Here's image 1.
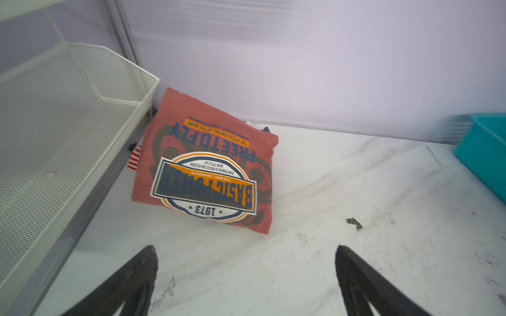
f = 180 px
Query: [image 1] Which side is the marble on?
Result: right
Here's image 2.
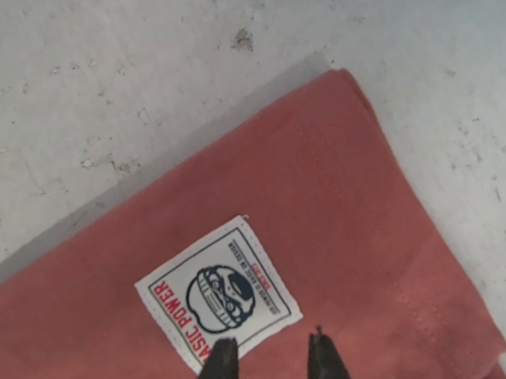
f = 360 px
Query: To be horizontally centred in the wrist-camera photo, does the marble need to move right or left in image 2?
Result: right
